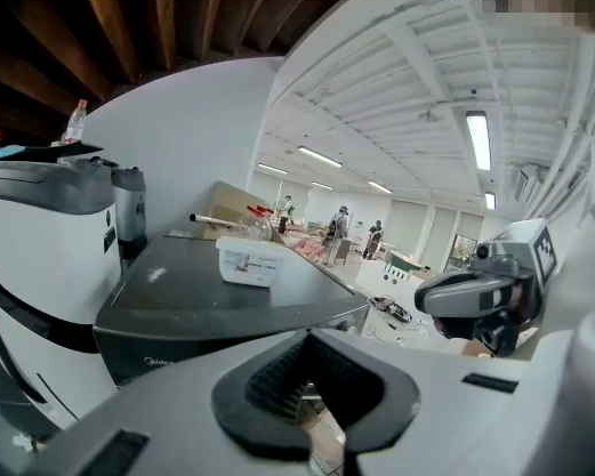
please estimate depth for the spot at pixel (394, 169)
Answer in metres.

3.56 m

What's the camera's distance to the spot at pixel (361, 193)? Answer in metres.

5.40 m

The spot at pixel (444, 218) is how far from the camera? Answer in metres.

4.15 m

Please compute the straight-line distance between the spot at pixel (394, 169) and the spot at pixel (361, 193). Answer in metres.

1.85 m

